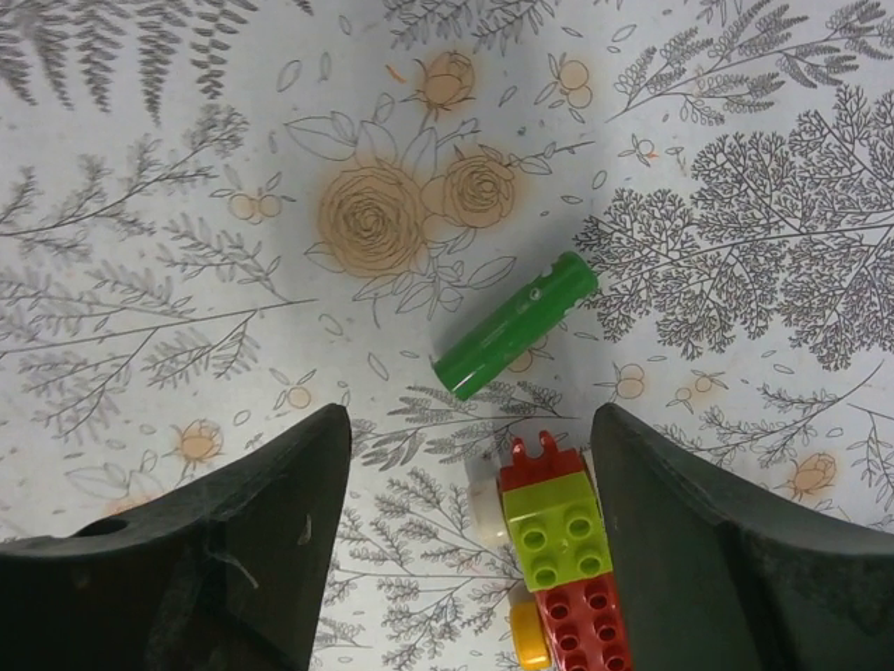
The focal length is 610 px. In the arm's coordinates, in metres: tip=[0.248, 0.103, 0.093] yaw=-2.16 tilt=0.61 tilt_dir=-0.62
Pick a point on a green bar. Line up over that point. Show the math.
Green bar: at (527, 315)
Going straight down, the gripper lands at: (469, 335)
Offset right in the image ≈ 0.021 m
Offset up in the image ≈ 0.009 m
Image right, in the arm's axes = (cos(yaw), sin(yaw)) = (cos(-2.16), sin(-2.16)) = (-0.556, -0.831)
Image up, in the arm's axes = (-sin(yaw), cos(yaw)) = (0.831, -0.556)
Move = offset right × image right + offset up × image up = 0.021 × (-0.556, -0.831) + 0.009 × (0.831, -0.556) = (-0.004, -0.022) m
New position = tip + move = (0.248, 0.103) + (-0.004, -0.022) = (0.244, 0.081) m
Distance to move = √((-0.004)² + (-0.022)²) = 0.022 m
Already lined up (within 0.02 m)? 0.022 ≥ 0.02, so no
